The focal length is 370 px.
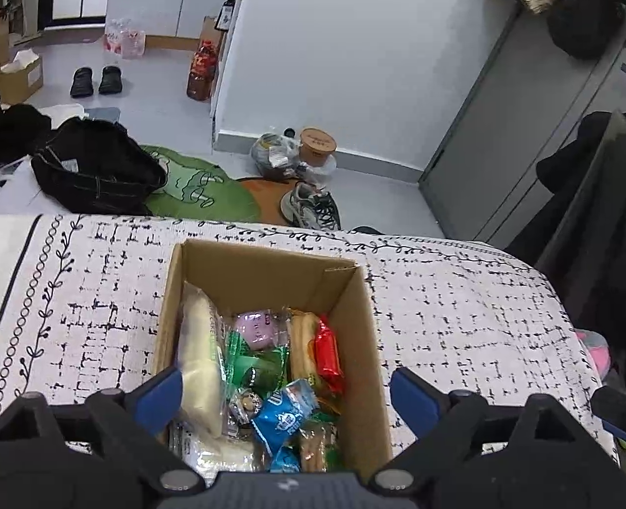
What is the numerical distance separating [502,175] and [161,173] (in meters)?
1.153

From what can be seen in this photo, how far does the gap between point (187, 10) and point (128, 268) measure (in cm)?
222.9

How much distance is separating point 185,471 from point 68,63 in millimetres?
2378

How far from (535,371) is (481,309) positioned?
0.121 meters

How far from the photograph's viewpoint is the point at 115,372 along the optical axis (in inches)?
10.62

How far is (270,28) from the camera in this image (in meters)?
1.065

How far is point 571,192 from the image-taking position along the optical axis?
24.29 inches

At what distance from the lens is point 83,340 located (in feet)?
0.921

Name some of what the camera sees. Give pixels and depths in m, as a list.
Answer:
- blue packet (284, 417): 0.237 m
- red packet (328, 358): 0.293 m
- shoe (313, 205): 1.086 m
- open cardboard box (355, 311): 0.302 m
- long pale packet (200, 350): 0.253 m

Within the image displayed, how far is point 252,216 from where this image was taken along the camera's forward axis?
1.125 metres

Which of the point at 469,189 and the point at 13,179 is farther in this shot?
the point at 469,189

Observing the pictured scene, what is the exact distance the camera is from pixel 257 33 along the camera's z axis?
107.4 cm

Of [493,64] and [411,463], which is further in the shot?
[493,64]

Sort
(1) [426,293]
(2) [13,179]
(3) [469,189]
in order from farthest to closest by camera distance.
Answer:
(3) [469,189]
(2) [13,179]
(1) [426,293]

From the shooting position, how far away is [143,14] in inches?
69.67

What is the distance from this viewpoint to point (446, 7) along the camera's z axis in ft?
3.409

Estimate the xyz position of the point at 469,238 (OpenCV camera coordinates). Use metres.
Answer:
(0.608, -0.068, 1.328)

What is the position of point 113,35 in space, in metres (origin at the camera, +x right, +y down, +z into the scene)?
(-1.170, -1.370, 1.688)
